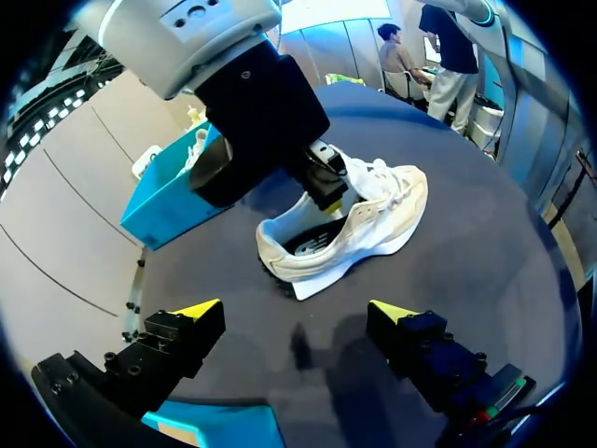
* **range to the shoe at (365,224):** 8.6 in
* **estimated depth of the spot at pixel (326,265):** 8.8 in
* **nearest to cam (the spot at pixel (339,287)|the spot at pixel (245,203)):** The spot at pixel (339,287)
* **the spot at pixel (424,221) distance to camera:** 10.9 in
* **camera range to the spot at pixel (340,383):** 7.5 in
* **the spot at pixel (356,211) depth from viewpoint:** 8.1 in
